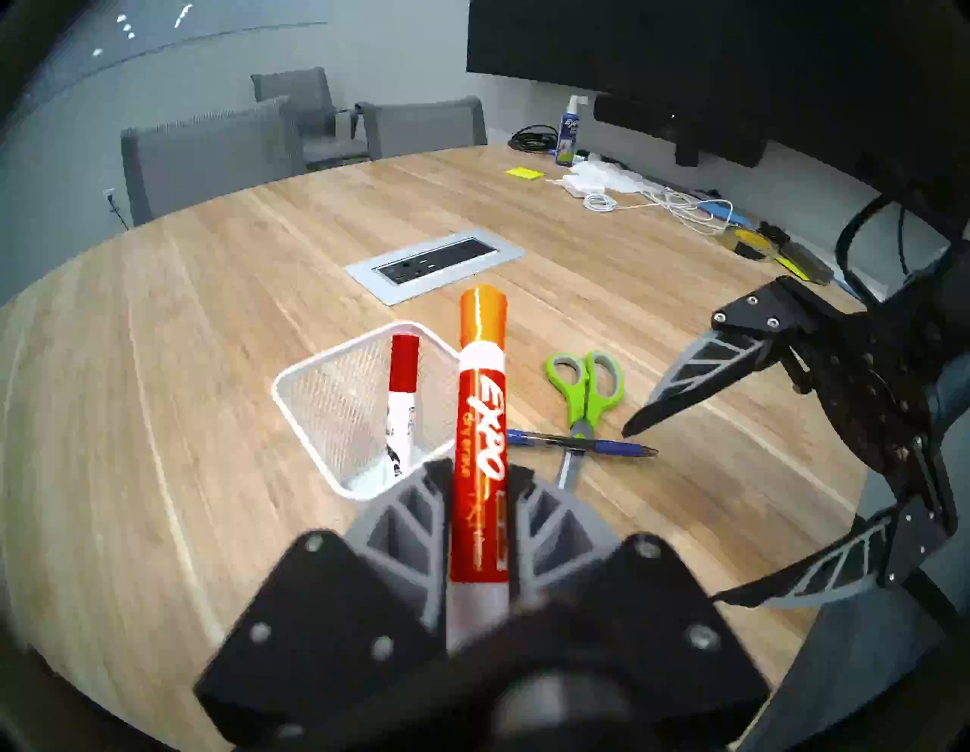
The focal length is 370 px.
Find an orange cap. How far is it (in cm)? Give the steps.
Position in the image: (483, 304)
Opposite edges: (460, 315), (506, 318)
Apparent size = √((506 - 460)² + (318 - 315)²) = 46 px
Real size ≈ 1.7 cm
Depth = focal length · real size / apparent size = 370 · 1.7 / 46 = 13.7 cm
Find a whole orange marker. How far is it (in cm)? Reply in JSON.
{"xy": [476, 607], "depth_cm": 9.2}
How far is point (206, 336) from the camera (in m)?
0.376
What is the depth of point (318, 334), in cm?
38.9
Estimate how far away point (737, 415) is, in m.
0.348
